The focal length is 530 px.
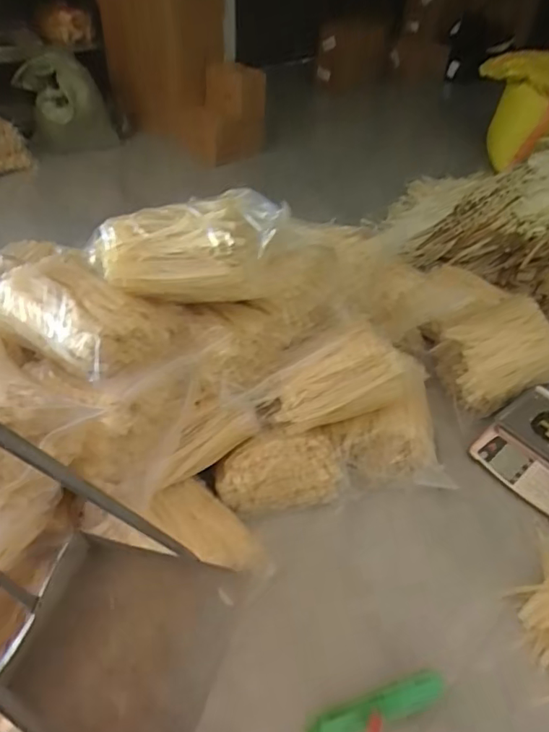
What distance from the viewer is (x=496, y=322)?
176.5 cm

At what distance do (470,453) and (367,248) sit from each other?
708 mm

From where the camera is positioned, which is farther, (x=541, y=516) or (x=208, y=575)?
(x=541, y=516)

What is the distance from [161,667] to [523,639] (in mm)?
896

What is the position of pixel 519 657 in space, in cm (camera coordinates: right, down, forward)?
(56.1, 66.6, 120.3)

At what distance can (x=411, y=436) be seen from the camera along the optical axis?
4.828 feet

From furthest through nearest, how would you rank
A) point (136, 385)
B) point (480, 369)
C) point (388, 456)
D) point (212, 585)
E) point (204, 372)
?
point (480, 369) → point (388, 456) → point (204, 372) → point (136, 385) → point (212, 585)

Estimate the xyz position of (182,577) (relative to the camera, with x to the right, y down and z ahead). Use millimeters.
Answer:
(-150, 345, 857)

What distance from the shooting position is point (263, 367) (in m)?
1.429

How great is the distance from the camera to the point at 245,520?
1.470 meters

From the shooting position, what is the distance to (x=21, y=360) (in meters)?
1.329

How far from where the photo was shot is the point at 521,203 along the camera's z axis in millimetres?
2200

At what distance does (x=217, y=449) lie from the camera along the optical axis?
4.537ft

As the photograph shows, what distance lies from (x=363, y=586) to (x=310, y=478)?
0.299m

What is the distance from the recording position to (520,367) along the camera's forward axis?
5.617 ft

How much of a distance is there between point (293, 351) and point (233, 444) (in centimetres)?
30.0

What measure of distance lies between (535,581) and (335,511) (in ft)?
1.721

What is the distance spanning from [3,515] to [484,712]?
42.37 inches

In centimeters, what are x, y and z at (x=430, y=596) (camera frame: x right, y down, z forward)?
(38.6, 57.0, 130.0)

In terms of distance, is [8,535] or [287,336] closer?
[8,535]

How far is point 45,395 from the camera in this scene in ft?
3.211

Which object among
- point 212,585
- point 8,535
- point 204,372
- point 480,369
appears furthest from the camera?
point 480,369

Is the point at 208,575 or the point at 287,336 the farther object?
the point at 287,336
